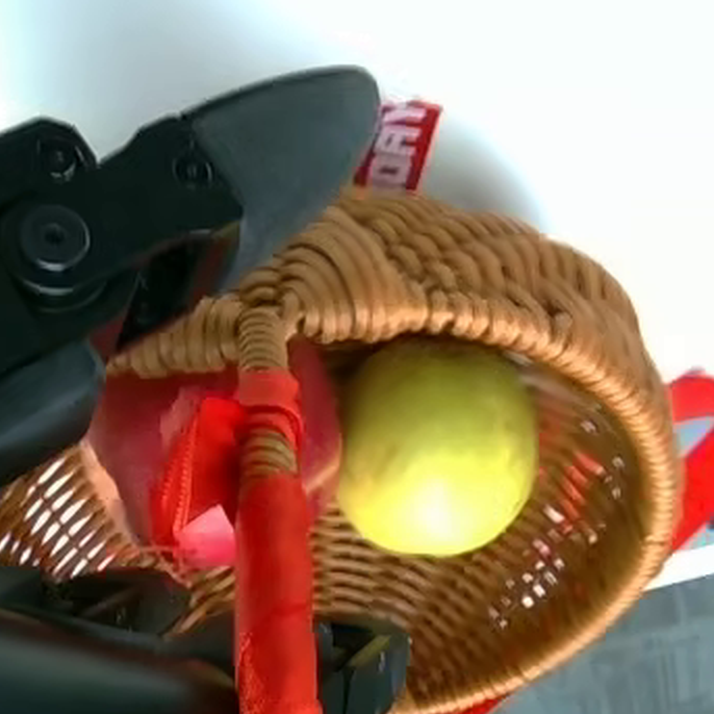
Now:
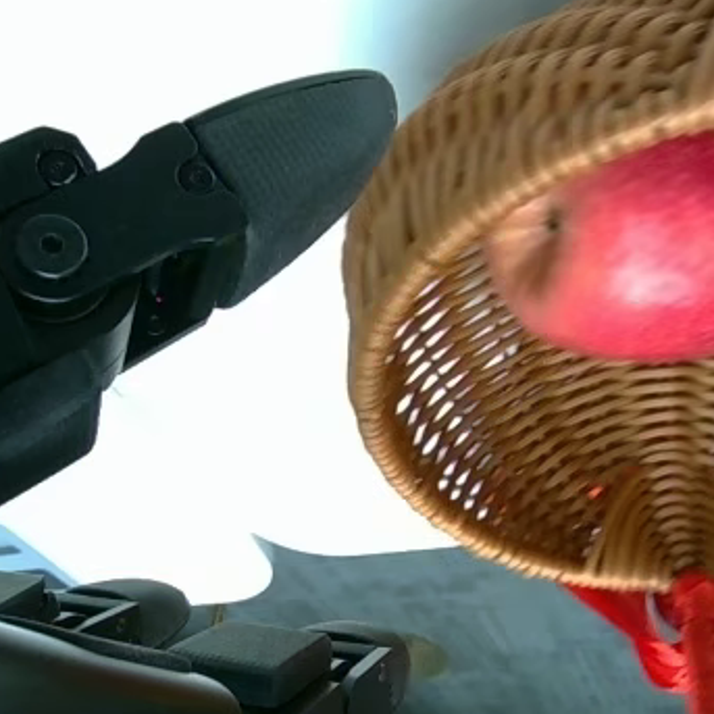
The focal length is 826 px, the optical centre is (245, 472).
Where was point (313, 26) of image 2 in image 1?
out of view
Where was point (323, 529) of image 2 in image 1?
hidden
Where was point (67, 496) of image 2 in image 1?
out of view
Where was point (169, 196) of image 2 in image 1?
on the gripper
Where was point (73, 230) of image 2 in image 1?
on the gripper
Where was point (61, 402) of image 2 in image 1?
on the gripper
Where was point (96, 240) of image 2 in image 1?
on the gripper
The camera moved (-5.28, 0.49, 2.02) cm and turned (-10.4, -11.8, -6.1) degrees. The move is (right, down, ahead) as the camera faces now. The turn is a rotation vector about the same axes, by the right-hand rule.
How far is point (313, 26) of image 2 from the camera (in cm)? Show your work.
Match in image 1: out of view, so can't triangulate
Estimated depth ~ 21.9 cm
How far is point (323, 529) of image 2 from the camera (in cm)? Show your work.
Match in image 1: hidden, so can't triangulate
Estimated depth ~ 44.7 cm
